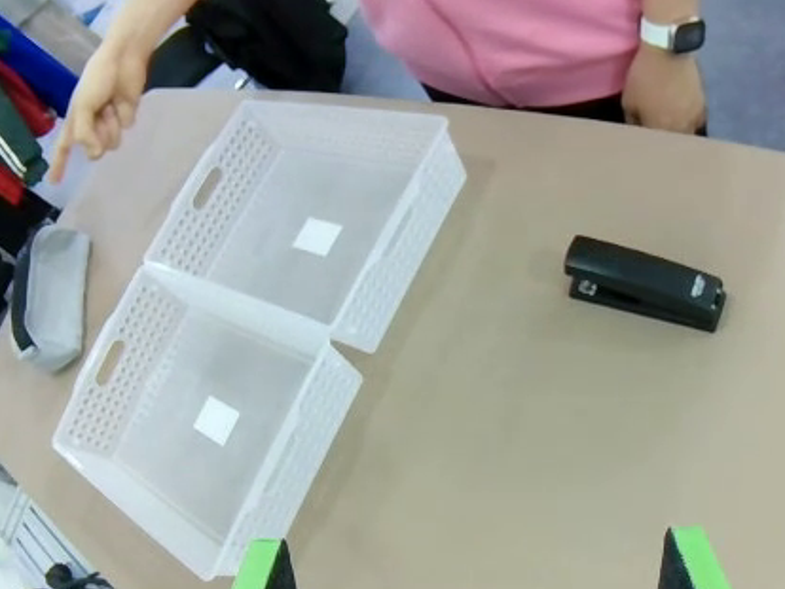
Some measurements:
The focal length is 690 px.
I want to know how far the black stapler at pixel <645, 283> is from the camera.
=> 0.467 metres.
